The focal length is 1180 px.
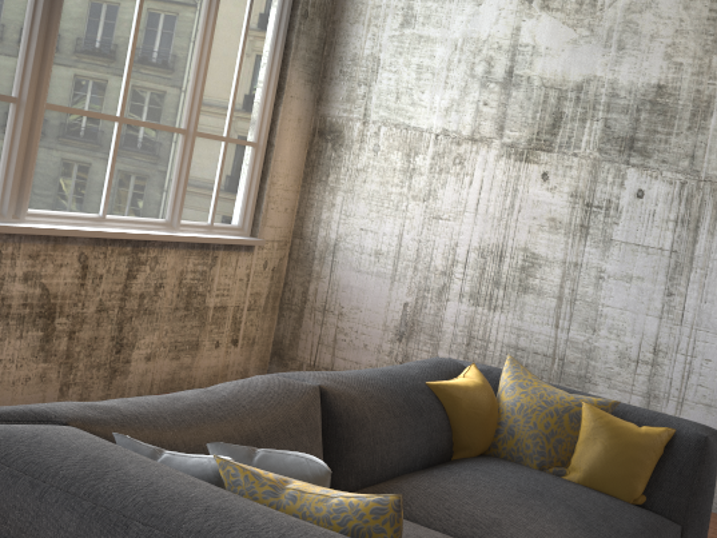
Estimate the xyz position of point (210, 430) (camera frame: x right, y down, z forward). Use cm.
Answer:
(-40, 44, 324)

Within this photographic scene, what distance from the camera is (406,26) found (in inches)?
302

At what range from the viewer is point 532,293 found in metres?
7.25

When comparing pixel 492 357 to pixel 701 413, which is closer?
pixel 701 413

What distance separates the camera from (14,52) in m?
5.66

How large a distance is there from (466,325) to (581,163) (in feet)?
4.07

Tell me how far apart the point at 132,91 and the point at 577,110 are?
265 cm

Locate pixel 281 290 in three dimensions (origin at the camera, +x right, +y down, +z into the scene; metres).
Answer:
(-0.53, 0.14, 8.10)

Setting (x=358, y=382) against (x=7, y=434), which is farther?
(x=358, y=382)

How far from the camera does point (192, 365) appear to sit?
7.37m

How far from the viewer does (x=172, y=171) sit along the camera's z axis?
692cm

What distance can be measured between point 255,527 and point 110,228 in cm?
432

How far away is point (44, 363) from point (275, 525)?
13.5 ft

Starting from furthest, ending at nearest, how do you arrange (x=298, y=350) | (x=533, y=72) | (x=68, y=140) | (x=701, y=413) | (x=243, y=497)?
1. (x=298, y=350)
2. (x=533, y=72)
3. (x=701, y=413)
4. (x=68, y=140)
5. (x=243, y=497)

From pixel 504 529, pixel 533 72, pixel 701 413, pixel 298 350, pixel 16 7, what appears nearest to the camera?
pixel 504 529

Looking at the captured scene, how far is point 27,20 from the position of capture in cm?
569

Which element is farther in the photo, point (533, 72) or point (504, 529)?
point (533, 72)

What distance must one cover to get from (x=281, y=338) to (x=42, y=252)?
241 centimetres

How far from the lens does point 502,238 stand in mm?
7341

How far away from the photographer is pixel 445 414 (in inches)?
174

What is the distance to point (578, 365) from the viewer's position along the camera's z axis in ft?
23.3

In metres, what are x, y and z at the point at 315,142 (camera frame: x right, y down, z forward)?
(-0.29, -0.86, 7.99)

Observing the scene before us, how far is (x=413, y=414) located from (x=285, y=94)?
3.87 metres
